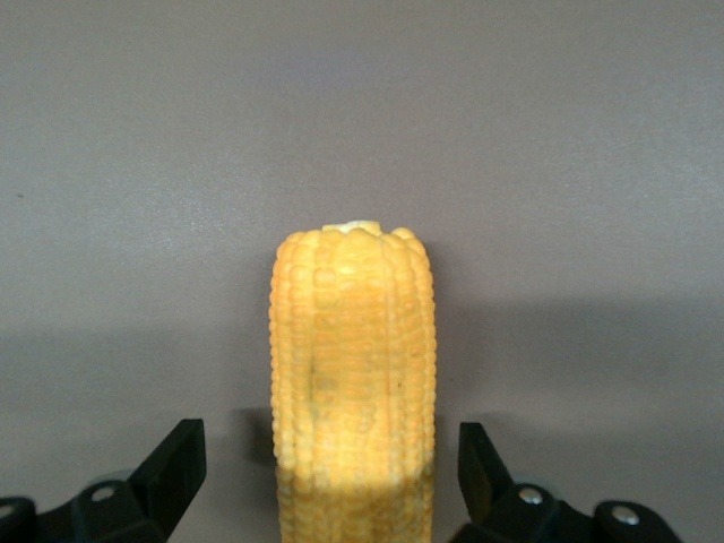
need to line up on the yellow corn at (353, 352), how much each way
In millimetres, please.
Answer:
7 mm right / 43 mm up
What's the distance to the yellow corn at (353, 352) from the camera position? In millimetres, please.
Answer:
118 mm
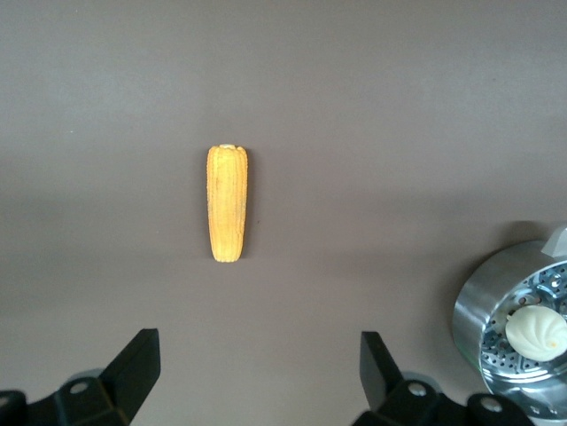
need to line up on the corn, how much each way
In millimetres, please.
Answer:
59 mm left / 43 mm up
What's the distance to the corn from the camera position? In millimetres, please.
Answer:
434 mm
